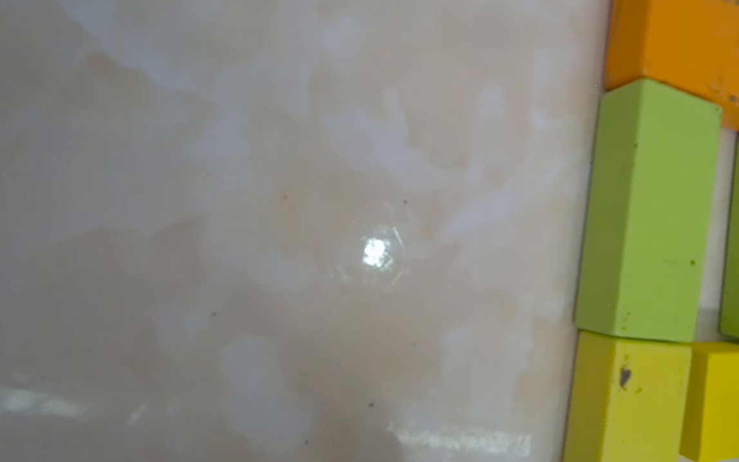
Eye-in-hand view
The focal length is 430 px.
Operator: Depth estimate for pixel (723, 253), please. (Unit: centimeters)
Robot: 12.6 cm
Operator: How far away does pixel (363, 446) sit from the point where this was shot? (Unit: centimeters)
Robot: 9.7 cm
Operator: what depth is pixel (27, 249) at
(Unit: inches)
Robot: 3.3 in
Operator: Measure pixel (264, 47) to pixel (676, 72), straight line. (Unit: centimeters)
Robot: 9.9 cm
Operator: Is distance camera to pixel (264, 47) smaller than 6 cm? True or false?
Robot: False
